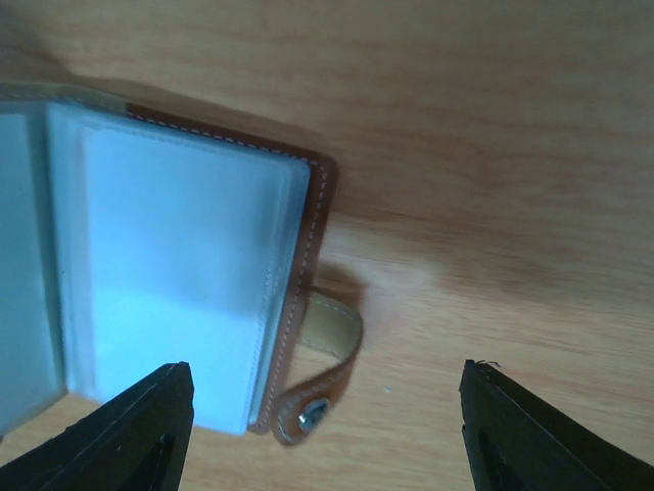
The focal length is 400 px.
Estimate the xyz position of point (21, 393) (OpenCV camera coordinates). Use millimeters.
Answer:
(-89, 45, 118)

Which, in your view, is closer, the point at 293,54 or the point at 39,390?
the point at 293,54

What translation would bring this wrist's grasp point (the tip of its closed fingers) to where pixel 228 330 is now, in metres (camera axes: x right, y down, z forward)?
(-0.029, -0.008, 0.022)

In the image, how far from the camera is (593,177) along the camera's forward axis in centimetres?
9.9

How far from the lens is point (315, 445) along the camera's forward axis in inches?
5.92

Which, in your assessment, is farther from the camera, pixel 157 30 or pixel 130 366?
pixel 130 366

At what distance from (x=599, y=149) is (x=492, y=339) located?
6.0 cm

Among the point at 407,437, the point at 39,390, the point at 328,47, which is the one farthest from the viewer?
the point at 407,437

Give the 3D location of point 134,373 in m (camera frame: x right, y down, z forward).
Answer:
(-0.060, 0.041, 0.126)

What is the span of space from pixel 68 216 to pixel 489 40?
0.114 metres

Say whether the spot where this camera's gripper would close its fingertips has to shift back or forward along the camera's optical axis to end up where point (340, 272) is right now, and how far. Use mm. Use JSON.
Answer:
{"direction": "forward", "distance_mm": 23}

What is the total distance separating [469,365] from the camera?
9.2 cm

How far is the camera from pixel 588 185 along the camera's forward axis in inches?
3.92

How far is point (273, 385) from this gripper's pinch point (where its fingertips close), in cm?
4.9

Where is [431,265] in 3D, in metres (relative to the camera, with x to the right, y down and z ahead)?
(0.030, 0.006, 0.114)

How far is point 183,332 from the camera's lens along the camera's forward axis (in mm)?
118

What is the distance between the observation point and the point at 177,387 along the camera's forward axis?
86mm

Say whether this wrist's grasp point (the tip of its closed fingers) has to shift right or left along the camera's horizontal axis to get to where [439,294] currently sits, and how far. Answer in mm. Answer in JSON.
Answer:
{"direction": "right", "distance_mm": 33}

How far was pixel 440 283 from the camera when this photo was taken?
0.116 meters

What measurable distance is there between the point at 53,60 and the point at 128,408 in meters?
0.090

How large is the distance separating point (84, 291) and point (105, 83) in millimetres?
58

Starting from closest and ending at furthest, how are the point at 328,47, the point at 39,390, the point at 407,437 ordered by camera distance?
the point at 328,47 < the point at 39,390 < the point at 407,437

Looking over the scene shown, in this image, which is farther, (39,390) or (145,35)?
(39,390)

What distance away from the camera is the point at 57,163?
0.334 ft

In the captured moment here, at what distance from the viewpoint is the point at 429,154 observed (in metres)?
0.101

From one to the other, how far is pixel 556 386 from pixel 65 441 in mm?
132

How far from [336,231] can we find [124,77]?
68 millimetres
